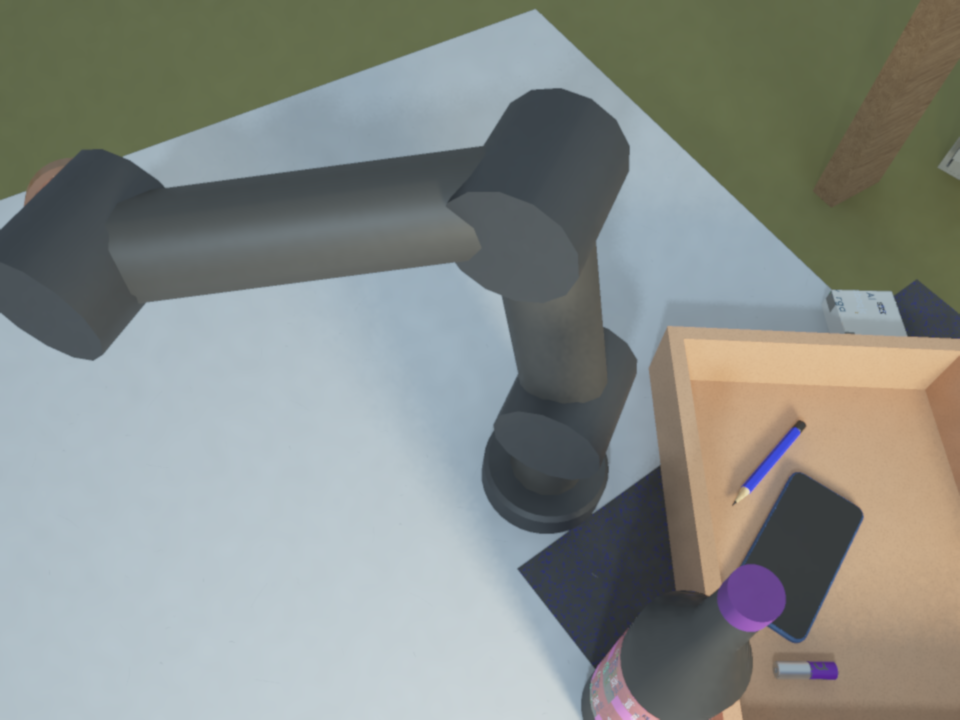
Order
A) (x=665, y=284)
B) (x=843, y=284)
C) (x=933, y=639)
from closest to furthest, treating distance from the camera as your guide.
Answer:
(x=933, y=639) → (x=665, y=284) → (x=843, y=284)

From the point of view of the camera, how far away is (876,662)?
0.719 m

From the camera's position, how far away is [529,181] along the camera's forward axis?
0.456 m

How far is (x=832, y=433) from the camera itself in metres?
0.838

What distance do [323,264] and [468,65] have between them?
0.697 meters

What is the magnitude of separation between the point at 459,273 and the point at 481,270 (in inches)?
16.16

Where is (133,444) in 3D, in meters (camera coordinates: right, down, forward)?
(-0.318, 0.078, 0.781)

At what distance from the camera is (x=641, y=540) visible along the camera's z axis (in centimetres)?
76.6

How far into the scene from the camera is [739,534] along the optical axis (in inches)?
30.43

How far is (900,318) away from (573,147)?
573 mm

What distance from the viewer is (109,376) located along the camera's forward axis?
0.817m

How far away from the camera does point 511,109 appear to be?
511mm

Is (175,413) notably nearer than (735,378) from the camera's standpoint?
Yes

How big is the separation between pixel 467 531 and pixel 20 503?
391mm

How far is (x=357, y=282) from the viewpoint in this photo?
900 mm

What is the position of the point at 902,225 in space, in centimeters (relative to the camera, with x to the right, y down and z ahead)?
(110.4, -35.1, 222.4)

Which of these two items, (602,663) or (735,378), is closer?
(602,663)
